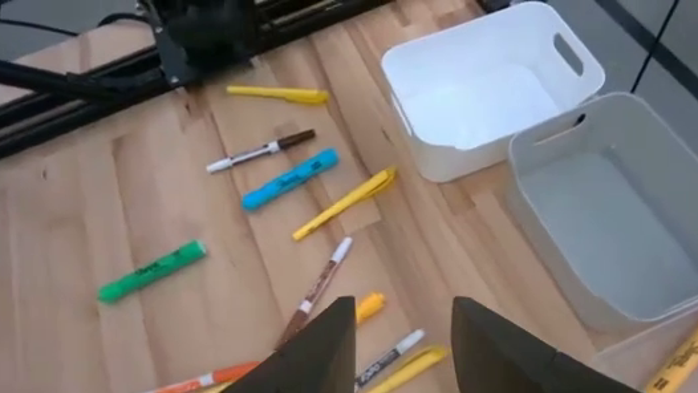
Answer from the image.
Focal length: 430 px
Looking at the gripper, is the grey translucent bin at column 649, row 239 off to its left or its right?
Right
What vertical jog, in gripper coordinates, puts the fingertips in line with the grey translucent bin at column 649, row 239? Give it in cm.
Down by 9.0 cm
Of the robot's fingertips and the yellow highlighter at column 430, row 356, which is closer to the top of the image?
The robot's fingertips
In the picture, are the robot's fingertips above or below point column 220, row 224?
Below
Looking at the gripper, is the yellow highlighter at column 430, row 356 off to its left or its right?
Right
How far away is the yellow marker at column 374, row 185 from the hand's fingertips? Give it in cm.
37.3 cm
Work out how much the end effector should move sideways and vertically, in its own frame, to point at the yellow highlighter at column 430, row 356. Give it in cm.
Right by 4.7 cm, down by 18.0 cm
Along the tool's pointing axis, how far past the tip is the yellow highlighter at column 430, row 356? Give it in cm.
23.5 cm
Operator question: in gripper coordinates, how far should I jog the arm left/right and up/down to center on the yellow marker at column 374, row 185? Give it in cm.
Left by 0.2 cm, down by 5.2 cm
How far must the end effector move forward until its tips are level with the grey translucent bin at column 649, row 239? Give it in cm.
29.8 cm
